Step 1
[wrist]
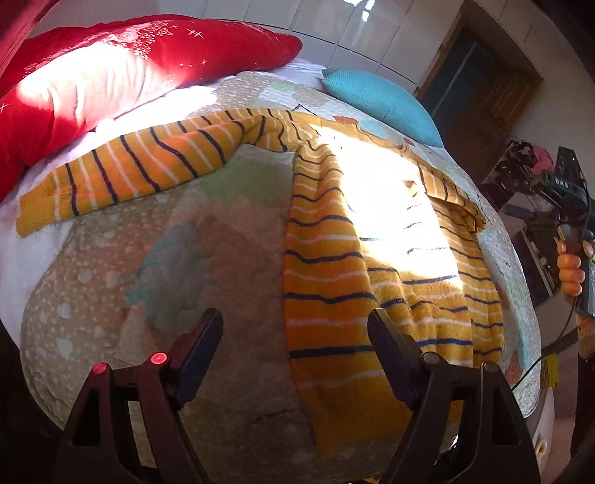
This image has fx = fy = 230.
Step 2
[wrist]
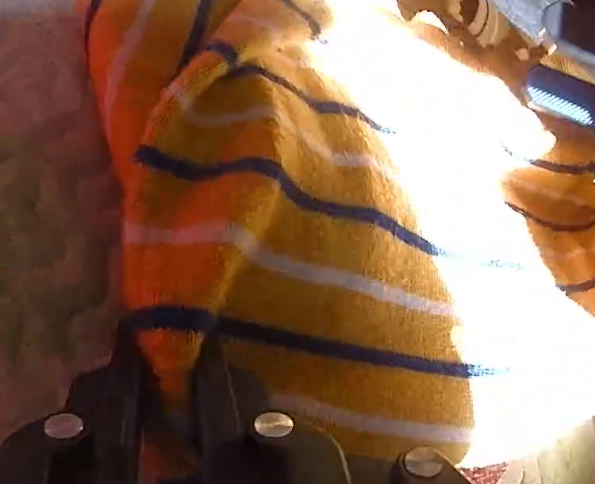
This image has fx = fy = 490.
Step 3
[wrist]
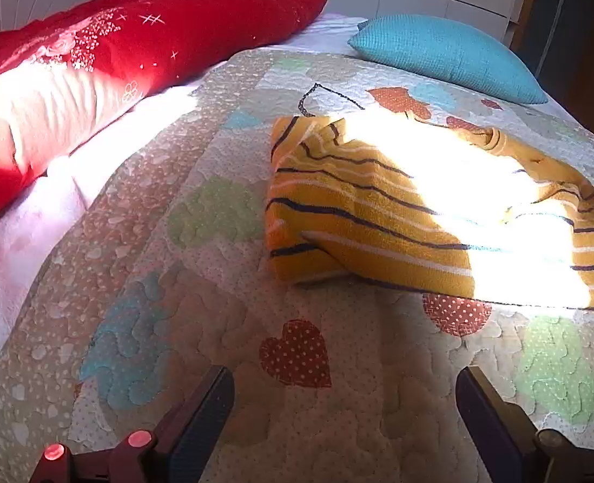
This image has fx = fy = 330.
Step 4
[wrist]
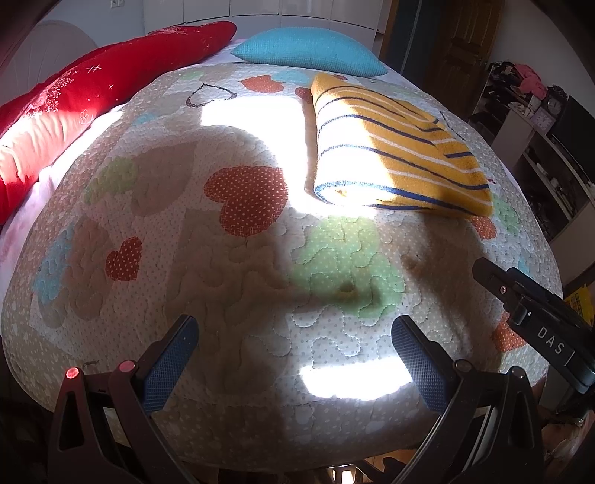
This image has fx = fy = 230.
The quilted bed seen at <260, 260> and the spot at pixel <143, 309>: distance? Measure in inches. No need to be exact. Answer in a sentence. The distance is about 4 inches.
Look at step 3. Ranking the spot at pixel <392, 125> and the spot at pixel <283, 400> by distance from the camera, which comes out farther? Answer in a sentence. My answer is the spot at pixel <392, 125>.
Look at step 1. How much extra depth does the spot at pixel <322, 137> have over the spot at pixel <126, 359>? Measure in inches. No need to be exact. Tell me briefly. 9 inches, approximately.
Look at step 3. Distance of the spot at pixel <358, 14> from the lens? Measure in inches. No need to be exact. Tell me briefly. Approximately 67 inches.
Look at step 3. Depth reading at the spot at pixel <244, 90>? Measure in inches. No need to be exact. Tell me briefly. Approximately 18 inches.
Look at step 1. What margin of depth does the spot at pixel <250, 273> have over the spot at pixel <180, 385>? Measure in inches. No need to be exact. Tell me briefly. Roughly 4 inches.
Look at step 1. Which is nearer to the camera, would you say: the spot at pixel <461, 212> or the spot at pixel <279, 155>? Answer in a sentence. The nearer one is the spot at pixel <279, 155>.
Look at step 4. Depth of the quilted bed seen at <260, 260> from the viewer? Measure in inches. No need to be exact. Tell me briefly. Estimated at 7 inches.
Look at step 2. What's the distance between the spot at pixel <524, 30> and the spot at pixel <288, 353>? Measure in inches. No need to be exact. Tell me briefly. Somewhere around 18 inches.
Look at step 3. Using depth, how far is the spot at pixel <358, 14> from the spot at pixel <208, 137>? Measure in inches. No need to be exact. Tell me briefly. Close to 75 inches.
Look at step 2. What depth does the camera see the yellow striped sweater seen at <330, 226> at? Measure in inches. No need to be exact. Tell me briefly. About 6 inches from the camera.
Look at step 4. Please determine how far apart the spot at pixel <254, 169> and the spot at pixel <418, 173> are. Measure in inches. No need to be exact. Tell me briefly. Around 6 inches, point to point.
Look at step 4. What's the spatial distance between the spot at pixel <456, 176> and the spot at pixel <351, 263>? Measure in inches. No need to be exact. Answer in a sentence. The distance is about 7 inches.
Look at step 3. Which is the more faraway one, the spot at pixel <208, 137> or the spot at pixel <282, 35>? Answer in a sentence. The spot at pixel <282, 35> is further away.
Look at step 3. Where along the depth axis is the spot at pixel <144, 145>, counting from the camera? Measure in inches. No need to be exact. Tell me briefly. Estimated at 14 inches.
